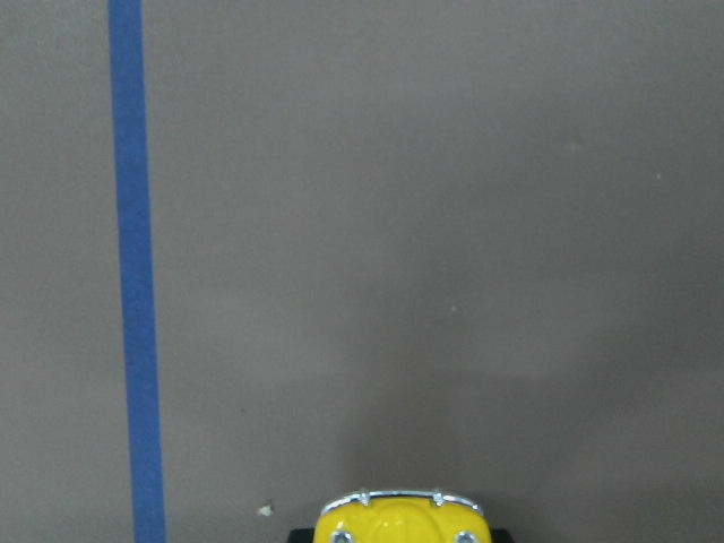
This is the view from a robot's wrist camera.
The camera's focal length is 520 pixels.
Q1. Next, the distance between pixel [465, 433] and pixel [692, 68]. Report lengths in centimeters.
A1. Around 13.5 centimeters.

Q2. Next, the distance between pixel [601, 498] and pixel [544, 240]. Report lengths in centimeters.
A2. Around 8.5 centimeters.

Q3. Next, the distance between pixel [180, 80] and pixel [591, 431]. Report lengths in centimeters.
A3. Around 17.0 centimeters.

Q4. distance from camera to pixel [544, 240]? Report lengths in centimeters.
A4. That's 16.5 centimeters.

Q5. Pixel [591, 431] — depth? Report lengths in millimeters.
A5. Close to 168 millimeters.

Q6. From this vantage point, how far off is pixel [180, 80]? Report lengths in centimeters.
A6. Maybe 16.2 centimeters.

